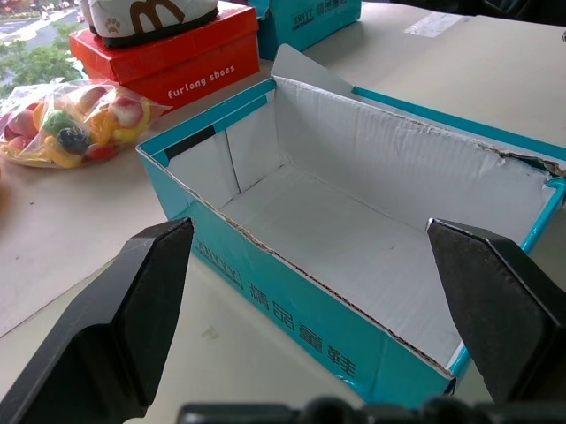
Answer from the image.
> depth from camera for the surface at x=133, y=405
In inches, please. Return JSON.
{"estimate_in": 2.7}
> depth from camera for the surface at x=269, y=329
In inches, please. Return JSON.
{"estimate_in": 8.2}
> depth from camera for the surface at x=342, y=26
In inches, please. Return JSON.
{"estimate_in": 21.8}
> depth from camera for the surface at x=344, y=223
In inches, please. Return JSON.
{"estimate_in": 10.3}
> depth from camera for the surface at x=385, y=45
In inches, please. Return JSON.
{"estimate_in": 19.6}
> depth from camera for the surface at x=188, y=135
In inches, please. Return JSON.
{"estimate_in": 9.1}
